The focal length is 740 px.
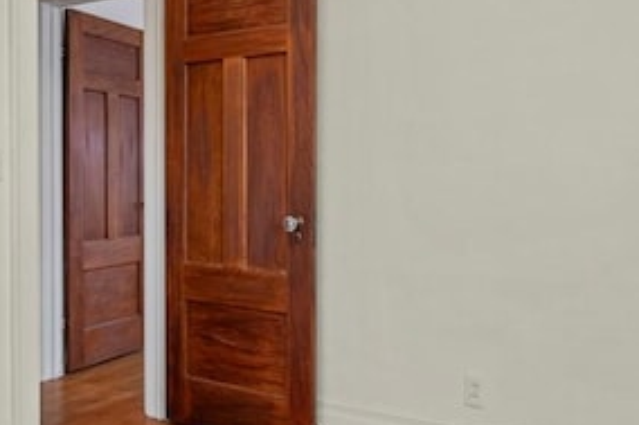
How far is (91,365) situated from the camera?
450cm

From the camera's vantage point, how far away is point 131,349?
487 centimetres

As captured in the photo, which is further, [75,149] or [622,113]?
[75,149]

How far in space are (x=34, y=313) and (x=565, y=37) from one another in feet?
7.30

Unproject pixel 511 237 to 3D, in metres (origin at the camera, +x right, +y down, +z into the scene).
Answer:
(0.71, 0.09, 2.90)

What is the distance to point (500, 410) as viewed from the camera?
2.94 metres

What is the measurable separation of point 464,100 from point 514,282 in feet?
2.38

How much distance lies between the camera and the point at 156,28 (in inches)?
138

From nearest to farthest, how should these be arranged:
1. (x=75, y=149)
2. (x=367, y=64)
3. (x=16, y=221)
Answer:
(x=16, y=221), (x=367, y=64), (x=75, y=149)

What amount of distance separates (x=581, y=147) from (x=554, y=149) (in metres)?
0.09

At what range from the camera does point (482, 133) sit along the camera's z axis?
2.94 m

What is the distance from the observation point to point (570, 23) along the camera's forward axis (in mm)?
2794

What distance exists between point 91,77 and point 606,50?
9.78 feet

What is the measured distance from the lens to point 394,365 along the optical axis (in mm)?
3136

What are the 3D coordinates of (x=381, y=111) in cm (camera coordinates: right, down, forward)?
(25, -42, 313)

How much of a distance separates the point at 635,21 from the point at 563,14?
0.78 ft

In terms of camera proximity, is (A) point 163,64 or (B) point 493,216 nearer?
(B) point 493,216

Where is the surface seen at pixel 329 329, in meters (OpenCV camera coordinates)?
(0.03, 0.51, 3.27)

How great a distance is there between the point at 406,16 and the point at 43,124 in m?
2.34

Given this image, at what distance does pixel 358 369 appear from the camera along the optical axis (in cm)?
321

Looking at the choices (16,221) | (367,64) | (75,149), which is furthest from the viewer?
(75,149)

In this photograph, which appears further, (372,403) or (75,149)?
(75,149)

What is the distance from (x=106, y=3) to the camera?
476cm
